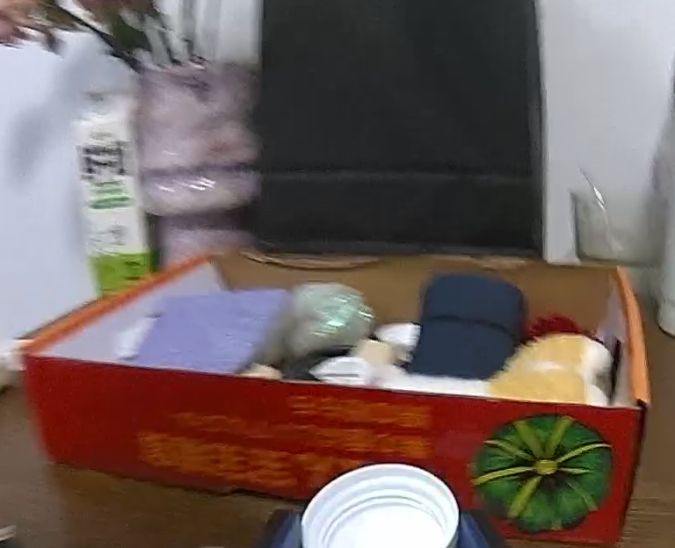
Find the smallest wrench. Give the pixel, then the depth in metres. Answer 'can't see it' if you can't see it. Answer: can't see it
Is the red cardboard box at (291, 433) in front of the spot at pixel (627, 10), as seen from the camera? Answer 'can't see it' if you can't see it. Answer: yes
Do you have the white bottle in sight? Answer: yes
